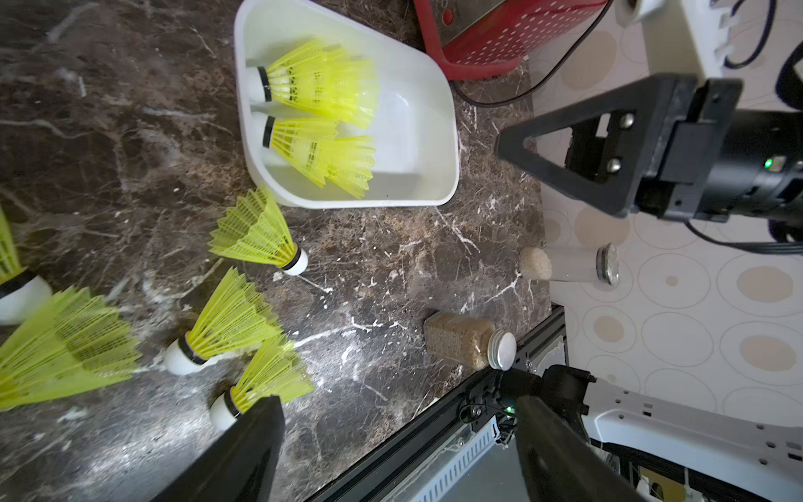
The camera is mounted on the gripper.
The distance separating the spice jar at 461,339 from the fingertips is 27.0 cm.
To center on the shuttlecock at 238,321, the arm must translate left.
The axial distance from the jaws to the shuttlecock at 238,321 is 10.3 cm.
